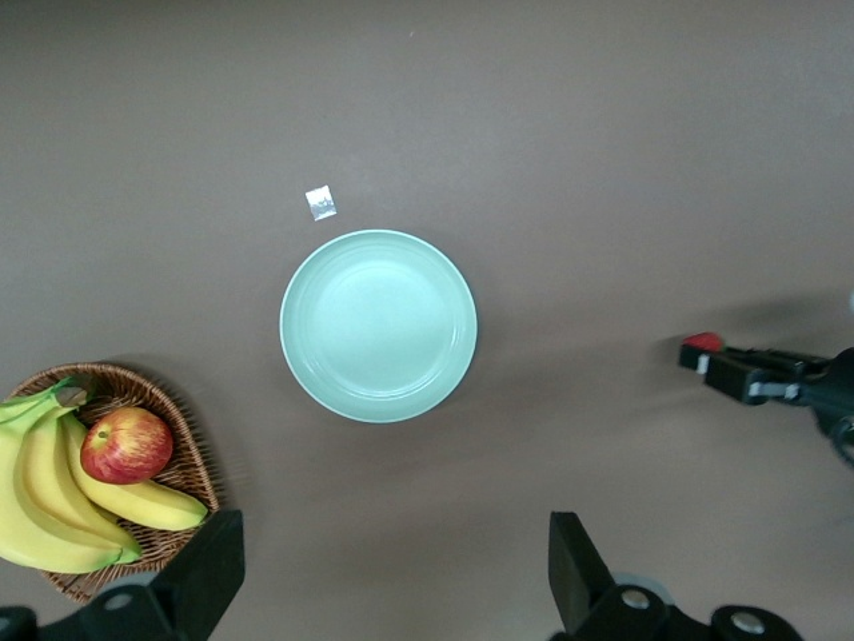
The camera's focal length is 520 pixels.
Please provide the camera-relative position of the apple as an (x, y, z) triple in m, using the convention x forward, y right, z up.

[0.483, -0.287, -0.114]

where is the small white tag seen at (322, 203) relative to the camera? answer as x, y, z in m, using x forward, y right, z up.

[0.525, -0.111, 0.125]

